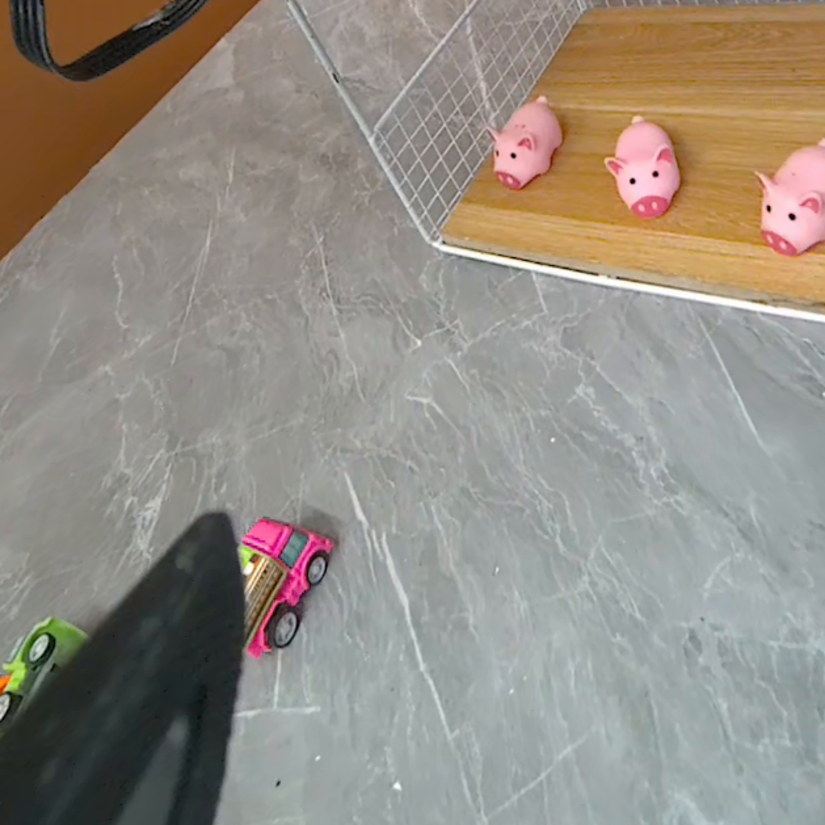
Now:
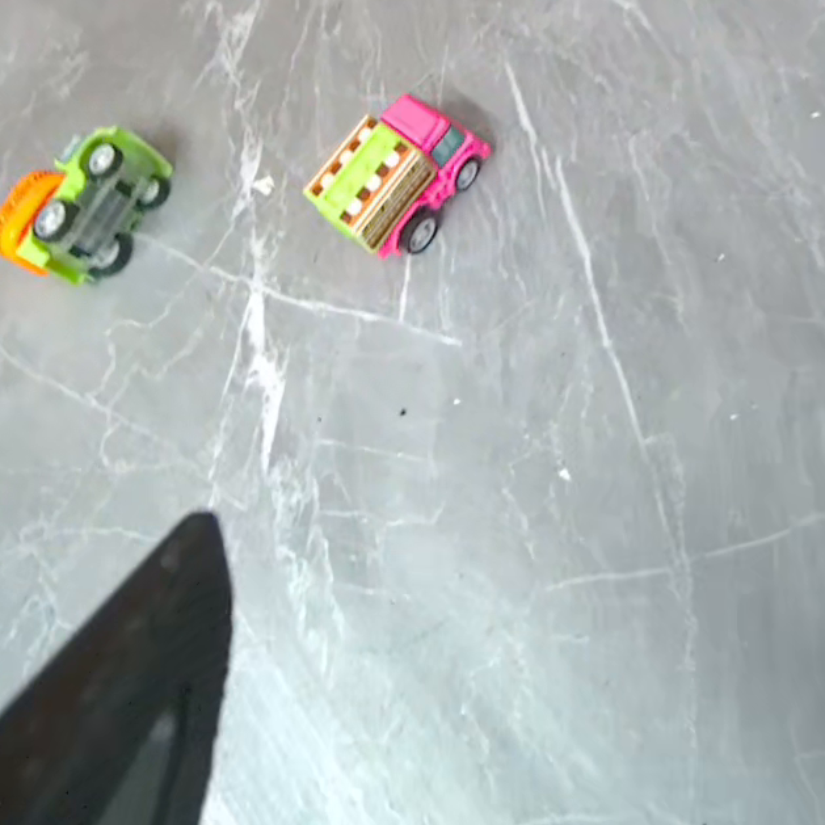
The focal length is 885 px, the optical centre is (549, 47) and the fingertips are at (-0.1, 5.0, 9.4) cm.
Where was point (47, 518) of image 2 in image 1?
out of view
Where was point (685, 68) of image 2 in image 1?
[466, 435]
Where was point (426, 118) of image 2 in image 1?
[277, 532]
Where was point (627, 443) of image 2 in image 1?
[440, 742]
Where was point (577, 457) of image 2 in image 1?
[405, 768]
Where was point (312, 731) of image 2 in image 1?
out of view
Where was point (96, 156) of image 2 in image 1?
[35, 647]
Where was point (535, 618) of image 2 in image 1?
out of view
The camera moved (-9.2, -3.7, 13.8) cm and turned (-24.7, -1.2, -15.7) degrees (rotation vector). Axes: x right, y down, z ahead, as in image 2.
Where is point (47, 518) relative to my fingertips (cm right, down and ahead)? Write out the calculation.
Same point in image 1: out of view, so can't triangulate
Estimated depth ≈ 25.8 cm
Right of the camera ≈ -14.6 cm
Down from the camera ≈ 12.9 cm
Offset = (right, down, depth) - fingertips = (-14.6, 12.9, 25.8) - (-0.1, 5.0, 9.4) = (-14.5, 7.9, 16.4) cm
Between the fingers? no
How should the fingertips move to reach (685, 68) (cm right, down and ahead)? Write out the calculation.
Same point in image 1: (466, 435)
Lens distortion: small
With the camera's turn undone = (466, 435) rotated by (24.7, 1.2, 15.7) degrees = (447, 4)
Parallax in x = 447 - 685 = -238 px
Pixels from centre = 447 - 549 = -102 px
Depth = (focal length · move right - pixels from centre · move ahead) / parallax = (885 · (-9.2) - (-102) · 13.8) / (-238) = (-8142 - (-1407.6)) / (-238) = -6734.4 / (-238) = 28.3 cm
Right of the camera = (x - centre x) · depth / focal length = (685 - 549) · 28.3 / 885 = 4.3 cm
Down from the camera = (y - centre y) · depth / focal length = (68 - 47) · 28.3 / 885 = 0.7 cm
Offset = (right, down, depth) - fingertips = (4.3, 0.7, 28.3) - (-0.1, 5.0, 9.4) = (4.4, -4.3, 18.9) cm
Between the fingers? no
